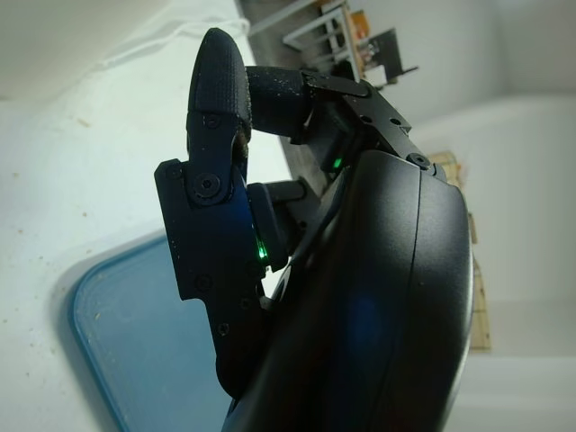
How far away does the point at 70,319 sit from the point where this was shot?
7.3 inches
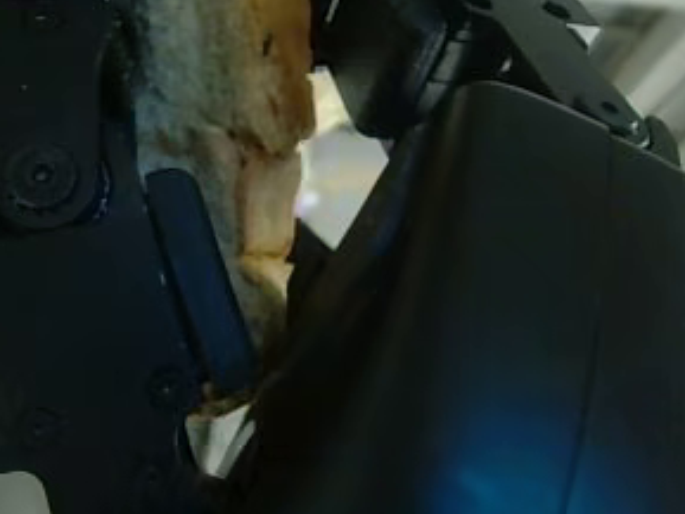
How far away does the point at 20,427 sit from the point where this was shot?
2.7 inches
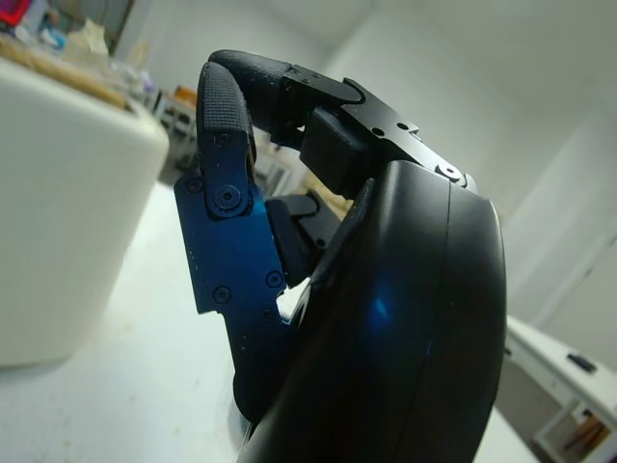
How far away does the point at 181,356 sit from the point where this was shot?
9.6 inches
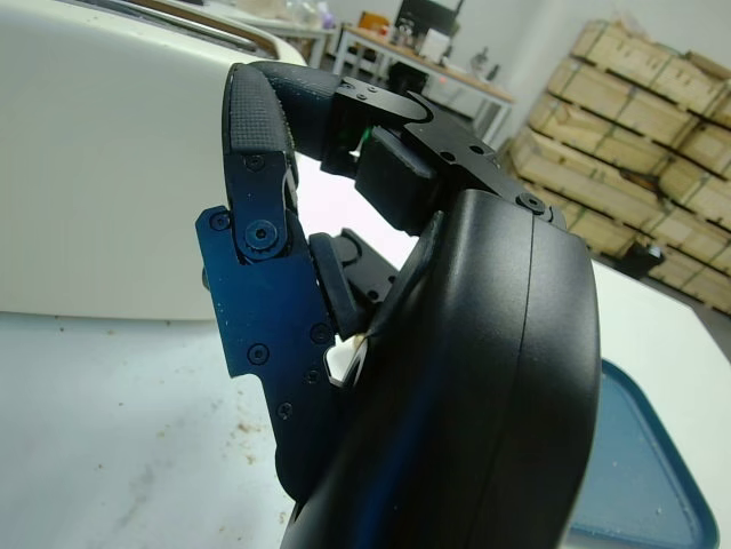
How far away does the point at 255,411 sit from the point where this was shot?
8.5 inches
